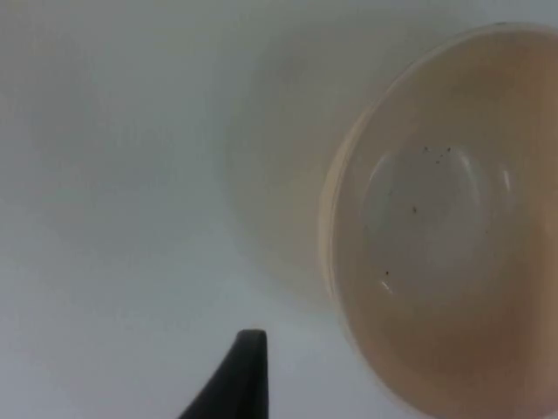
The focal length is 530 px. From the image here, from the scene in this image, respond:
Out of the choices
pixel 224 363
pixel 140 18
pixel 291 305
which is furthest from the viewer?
pixel 291 305

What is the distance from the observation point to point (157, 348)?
232 mm

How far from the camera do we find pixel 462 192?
0.266m

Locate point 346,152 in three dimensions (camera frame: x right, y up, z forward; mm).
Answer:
(30, 31, 248)

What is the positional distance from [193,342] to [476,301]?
138mm

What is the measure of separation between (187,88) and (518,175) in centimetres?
16.7

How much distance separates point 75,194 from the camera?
218 millimetres

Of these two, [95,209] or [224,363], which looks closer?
[224,363]

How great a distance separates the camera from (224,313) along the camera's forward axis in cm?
23.9

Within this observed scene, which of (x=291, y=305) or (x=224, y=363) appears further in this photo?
(x=291, y=305)

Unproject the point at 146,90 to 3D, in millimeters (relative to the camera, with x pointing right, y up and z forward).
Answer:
(-56, 53, 222)

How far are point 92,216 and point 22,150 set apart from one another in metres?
0.036

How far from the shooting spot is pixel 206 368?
239 millimetres

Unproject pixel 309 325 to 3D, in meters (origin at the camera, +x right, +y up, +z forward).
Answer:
(0.013, -0.050, 0.250)

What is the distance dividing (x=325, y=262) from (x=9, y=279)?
5.24 inches

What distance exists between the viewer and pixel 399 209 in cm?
25.8

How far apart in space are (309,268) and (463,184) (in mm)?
89

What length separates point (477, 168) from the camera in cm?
26.7

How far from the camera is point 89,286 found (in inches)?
8.74

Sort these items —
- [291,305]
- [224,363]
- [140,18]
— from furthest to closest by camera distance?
[291,305]
[140,18]
[224,363]

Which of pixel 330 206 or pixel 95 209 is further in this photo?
pixel 330 206

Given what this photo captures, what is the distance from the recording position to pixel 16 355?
21.7 centimetres
